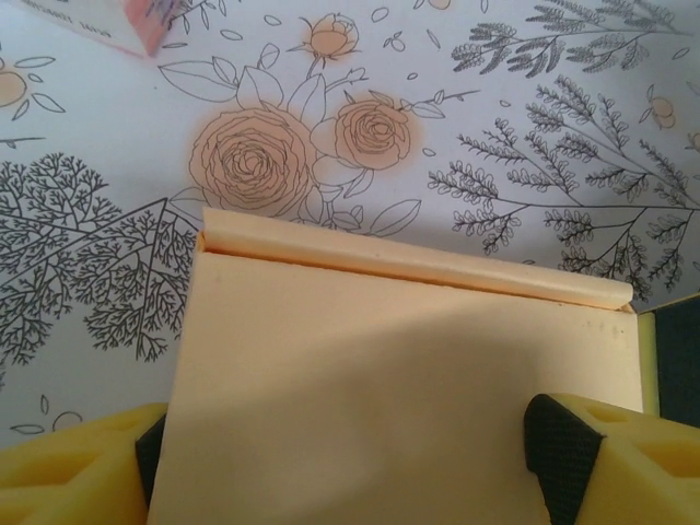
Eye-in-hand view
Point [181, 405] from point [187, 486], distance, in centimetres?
1.3 centimetres
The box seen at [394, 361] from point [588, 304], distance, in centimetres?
5.1 centimetres
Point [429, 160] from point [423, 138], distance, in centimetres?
0.8 centimetres
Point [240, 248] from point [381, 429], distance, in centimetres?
4.3 centimetres
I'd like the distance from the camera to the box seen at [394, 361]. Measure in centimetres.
8.4 centimetres
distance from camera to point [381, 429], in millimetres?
81 millimetres
